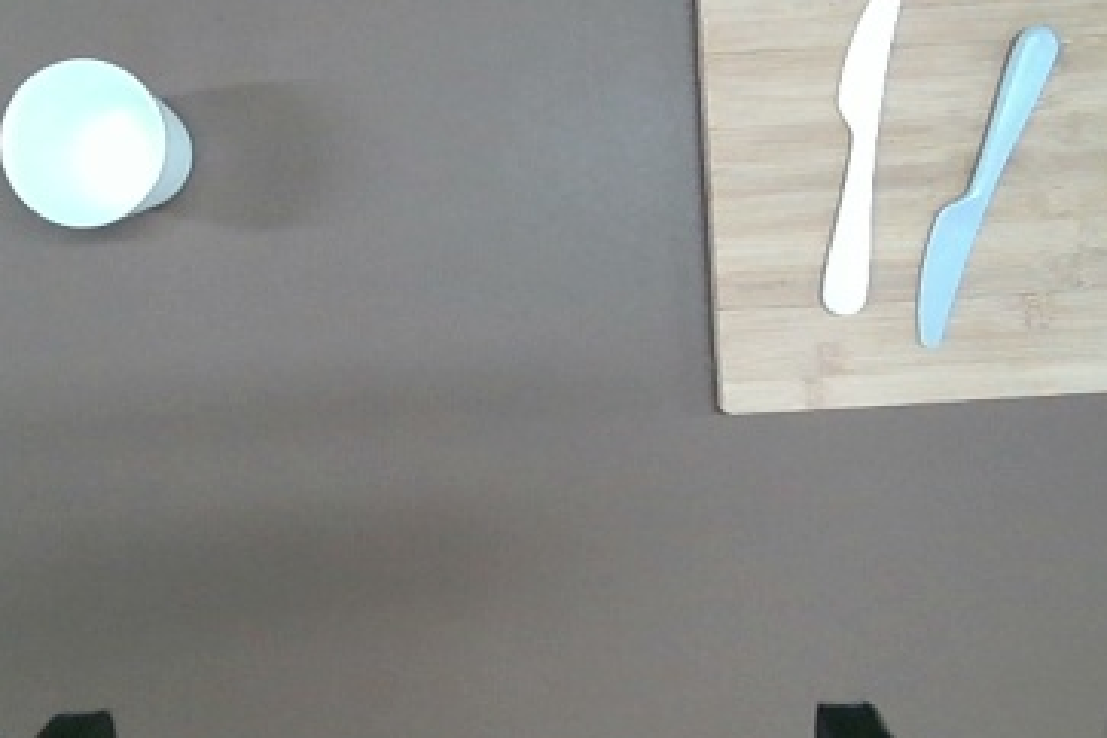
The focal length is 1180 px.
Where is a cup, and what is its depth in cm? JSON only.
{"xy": [93, 144], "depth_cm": 56.5}
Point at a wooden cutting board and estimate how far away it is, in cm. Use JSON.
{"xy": [1081, 297], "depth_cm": 61.6}
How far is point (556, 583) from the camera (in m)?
0.63
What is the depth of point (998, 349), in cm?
61.6
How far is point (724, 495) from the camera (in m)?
0.63
